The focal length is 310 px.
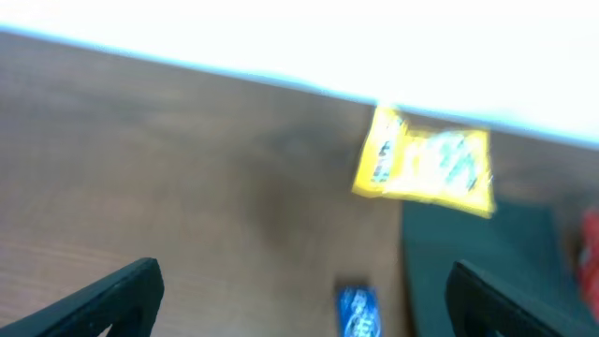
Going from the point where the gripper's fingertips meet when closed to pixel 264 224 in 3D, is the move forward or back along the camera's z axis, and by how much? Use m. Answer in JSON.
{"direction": "forward", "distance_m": 0.248}

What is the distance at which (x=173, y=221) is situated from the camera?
33.3 cm

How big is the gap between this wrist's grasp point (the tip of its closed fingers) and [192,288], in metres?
0.253

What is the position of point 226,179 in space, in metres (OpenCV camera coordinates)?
(-0.090, 0.012, 0.362)

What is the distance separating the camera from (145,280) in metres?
0.087

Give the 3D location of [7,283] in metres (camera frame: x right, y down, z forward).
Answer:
(-0.284, 0.110, 0.290)

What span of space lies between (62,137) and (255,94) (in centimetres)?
24.3

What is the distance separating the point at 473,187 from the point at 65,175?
0.479 metres

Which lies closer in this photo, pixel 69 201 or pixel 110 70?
pixel 69 201

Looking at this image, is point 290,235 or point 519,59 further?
point 519,59

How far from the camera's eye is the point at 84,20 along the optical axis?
1.374 ft

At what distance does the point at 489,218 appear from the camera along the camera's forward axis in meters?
0.374

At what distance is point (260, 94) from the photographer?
42.5 cm

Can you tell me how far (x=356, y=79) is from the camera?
0.435 meters

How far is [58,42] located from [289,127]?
1.160 ft

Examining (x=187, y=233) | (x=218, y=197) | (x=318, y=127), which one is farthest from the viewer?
(x=318, y=127)

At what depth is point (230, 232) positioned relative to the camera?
33.5 cm

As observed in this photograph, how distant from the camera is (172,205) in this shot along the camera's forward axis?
1.119 ft

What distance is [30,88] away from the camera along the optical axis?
0.390 meters

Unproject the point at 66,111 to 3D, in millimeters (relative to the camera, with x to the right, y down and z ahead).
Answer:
(-298, -72, 380)

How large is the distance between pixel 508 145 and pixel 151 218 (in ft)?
1.574

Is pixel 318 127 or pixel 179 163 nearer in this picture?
pixel 179 163

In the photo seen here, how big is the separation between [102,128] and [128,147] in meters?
0.045

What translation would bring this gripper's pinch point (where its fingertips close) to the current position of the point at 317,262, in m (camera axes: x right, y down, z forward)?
(0.018, 0.068, 0.235)

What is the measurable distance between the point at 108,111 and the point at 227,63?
0.561 feet

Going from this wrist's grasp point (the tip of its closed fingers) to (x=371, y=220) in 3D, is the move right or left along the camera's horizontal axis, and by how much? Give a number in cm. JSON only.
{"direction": "right", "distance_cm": 8.2}

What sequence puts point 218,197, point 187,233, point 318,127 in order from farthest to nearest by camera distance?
1. point 318,127
2. point 218,197
3. point 187,233
